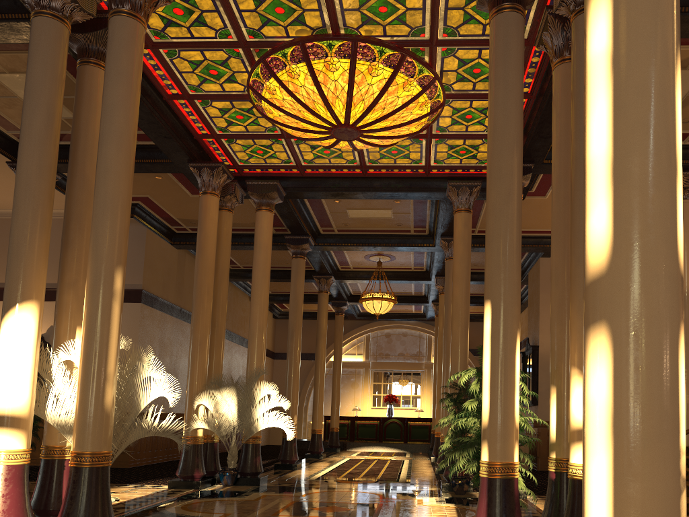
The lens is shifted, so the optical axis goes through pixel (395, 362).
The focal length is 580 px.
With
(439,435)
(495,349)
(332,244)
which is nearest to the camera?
(495,349)

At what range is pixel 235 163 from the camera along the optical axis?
1134 centimetres

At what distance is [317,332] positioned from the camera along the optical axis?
1892cm

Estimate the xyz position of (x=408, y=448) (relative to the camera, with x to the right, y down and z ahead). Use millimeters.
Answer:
(744, 3410, 23239)

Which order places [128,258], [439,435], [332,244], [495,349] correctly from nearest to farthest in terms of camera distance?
[495,349] < [128,258] < [332,244] < [439,435]

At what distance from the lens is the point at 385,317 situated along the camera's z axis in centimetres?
2704

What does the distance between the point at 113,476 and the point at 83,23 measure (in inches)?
333

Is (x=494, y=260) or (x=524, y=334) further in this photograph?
(x=524, y=334)

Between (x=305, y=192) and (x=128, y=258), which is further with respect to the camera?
(x=128, y=258)

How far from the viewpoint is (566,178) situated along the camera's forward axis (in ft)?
21.2

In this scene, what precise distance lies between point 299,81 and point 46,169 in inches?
139

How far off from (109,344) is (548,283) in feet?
42.5

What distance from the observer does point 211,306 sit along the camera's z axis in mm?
10731

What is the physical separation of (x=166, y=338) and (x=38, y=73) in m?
10.5

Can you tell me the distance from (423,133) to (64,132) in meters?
6.31

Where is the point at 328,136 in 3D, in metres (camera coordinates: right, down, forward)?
(-1.01, -3.50, 9.04)

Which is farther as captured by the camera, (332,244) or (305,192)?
(332,244)

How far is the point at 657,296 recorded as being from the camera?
2037mm

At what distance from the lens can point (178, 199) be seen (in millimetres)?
13434

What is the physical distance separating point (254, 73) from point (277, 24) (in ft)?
3.36

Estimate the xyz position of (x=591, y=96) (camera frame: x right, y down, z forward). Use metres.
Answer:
(0.76, -1.02, 2.24)

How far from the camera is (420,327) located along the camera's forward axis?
27.4 meters

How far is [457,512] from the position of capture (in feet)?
27.1
